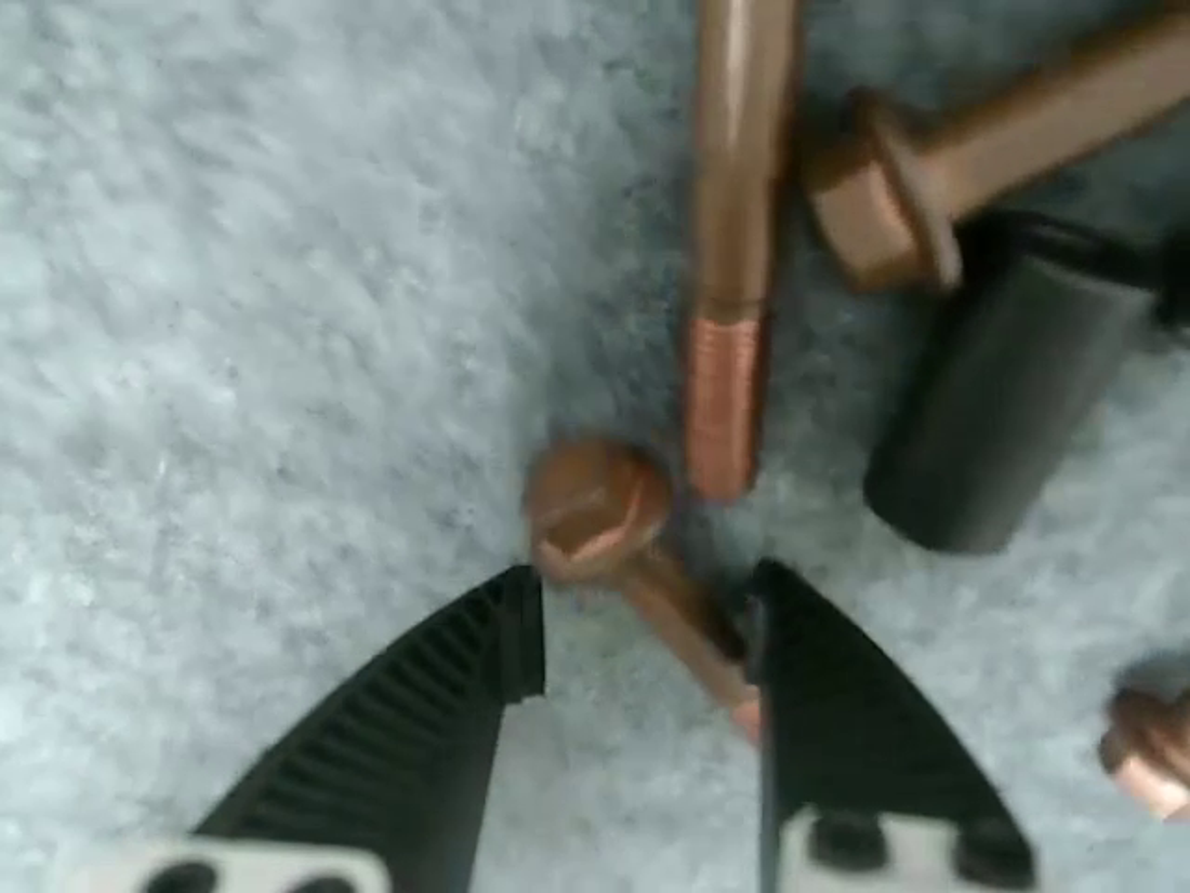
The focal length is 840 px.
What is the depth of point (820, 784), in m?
0.082
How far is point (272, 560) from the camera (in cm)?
13.0
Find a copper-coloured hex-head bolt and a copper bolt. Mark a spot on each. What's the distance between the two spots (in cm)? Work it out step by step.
Copper-coloured hex-head bolt: pixel (889, 194), depth ≈ 7.5 cm
Copper bolt: pixel (1146, 743), depth ≈ 12.1 cm
Offset in the image plane ≈ 8.5 cm
Depth offset = 12.1 − 7.5 = 4.6 cm
Straight-line distance = √(offset in the image plane² + depth offset²) = √(8.5² + 4.6²) = 9.7 cm
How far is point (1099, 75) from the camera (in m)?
0.073
